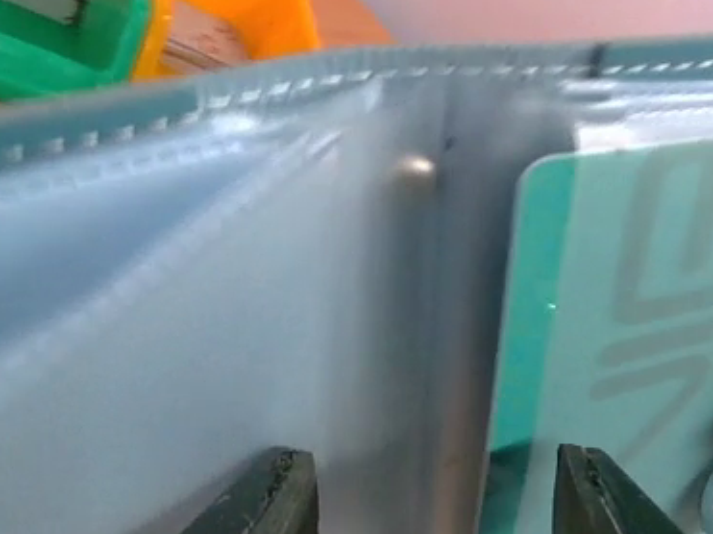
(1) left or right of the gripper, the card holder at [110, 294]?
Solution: Left.
